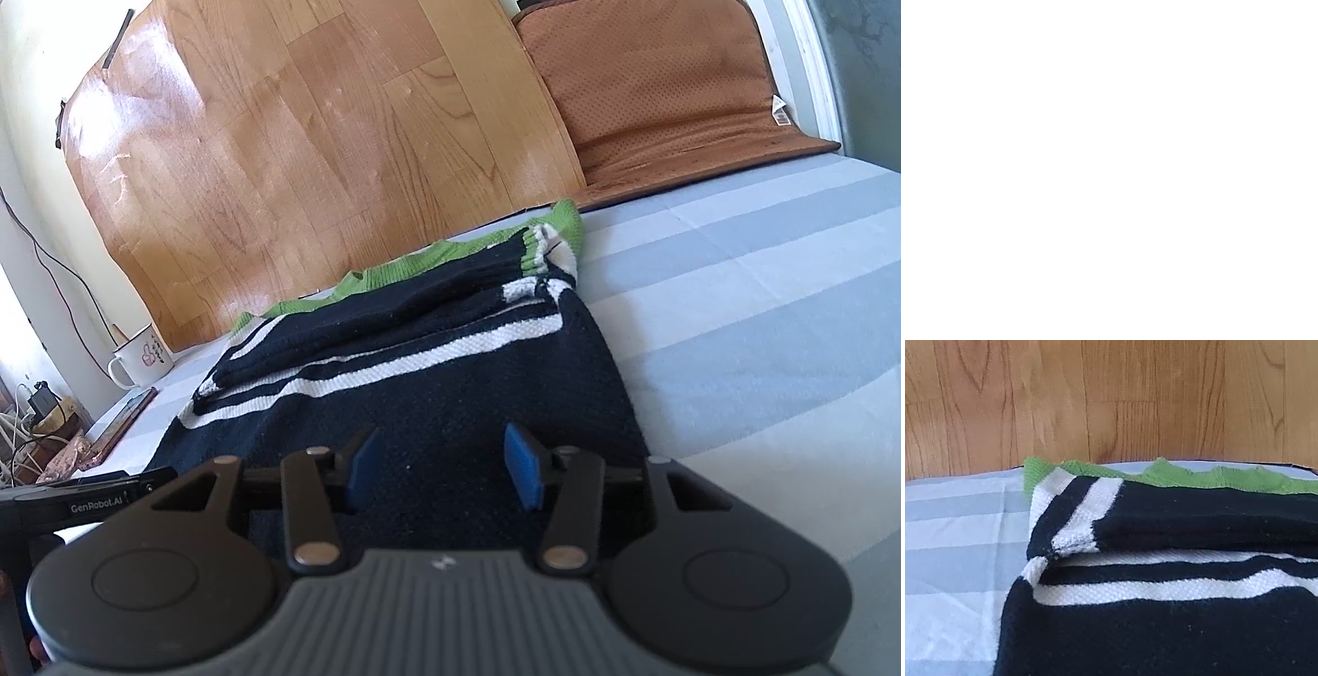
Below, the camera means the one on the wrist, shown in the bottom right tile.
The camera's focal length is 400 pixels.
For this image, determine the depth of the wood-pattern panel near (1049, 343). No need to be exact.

438 millimeters

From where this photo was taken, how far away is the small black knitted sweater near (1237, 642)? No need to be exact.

174 millimeters

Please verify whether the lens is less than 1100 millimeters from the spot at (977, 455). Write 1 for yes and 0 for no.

1

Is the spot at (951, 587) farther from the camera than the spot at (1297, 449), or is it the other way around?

The spot at (1297, 449)

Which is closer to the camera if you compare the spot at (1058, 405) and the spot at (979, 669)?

The spot at (979, 669)

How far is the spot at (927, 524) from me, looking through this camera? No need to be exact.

312 millimeters

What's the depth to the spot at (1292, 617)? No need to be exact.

190 millimeters

